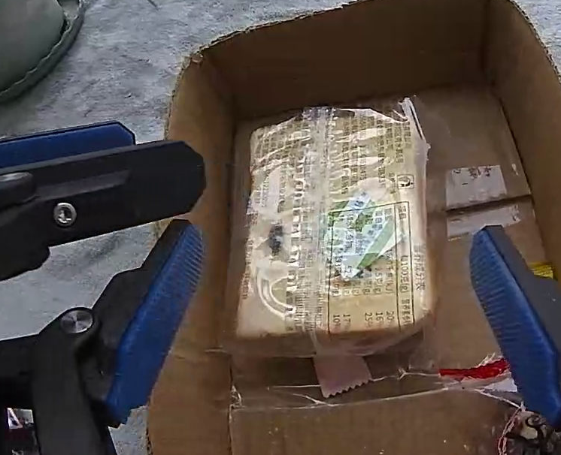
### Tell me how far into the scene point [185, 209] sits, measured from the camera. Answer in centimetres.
Close to 11.3 cm.

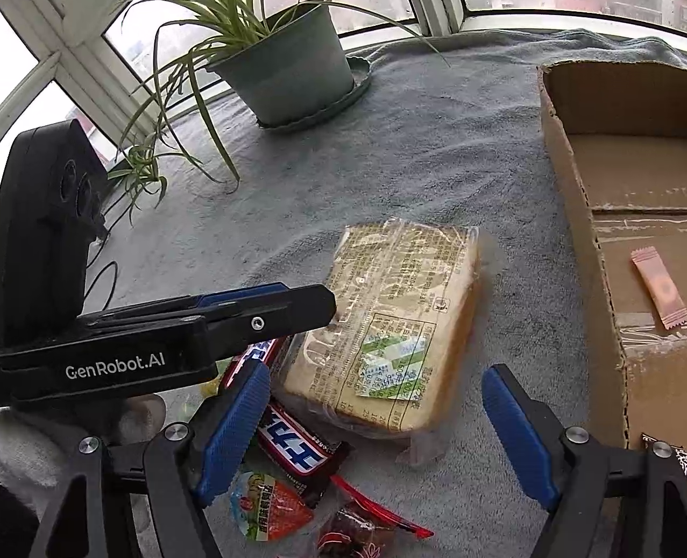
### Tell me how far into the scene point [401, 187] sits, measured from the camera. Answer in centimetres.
Close to 23.3 cm.

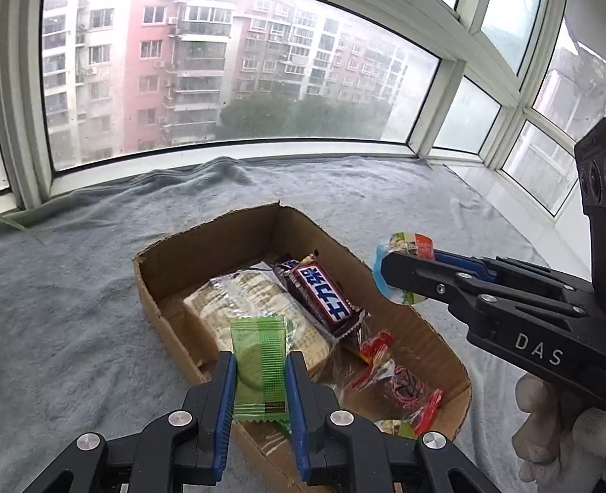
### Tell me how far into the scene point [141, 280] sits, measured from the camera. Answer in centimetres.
Close to 18.8 cm.

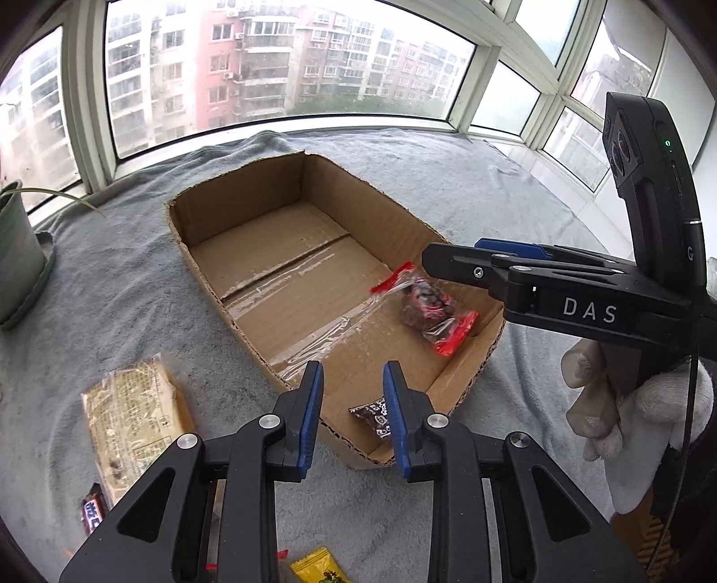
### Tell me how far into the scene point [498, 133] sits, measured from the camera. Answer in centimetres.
Close to 86.0 cm.

